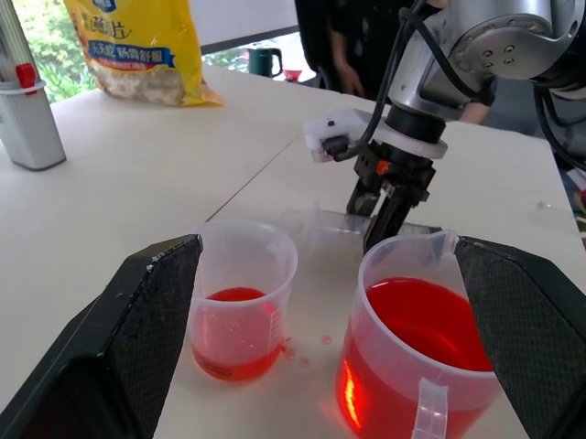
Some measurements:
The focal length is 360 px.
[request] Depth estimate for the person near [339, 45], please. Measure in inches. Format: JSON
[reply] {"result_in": 41.1}
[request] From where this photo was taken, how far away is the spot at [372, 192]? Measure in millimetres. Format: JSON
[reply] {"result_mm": 312}
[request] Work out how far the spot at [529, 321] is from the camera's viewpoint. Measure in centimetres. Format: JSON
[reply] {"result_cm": 6.9}
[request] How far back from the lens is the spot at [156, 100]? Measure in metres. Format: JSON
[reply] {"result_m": 0.572}
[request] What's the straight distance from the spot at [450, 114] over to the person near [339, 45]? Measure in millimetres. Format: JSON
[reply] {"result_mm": 892}
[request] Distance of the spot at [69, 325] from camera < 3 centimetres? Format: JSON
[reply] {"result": false}
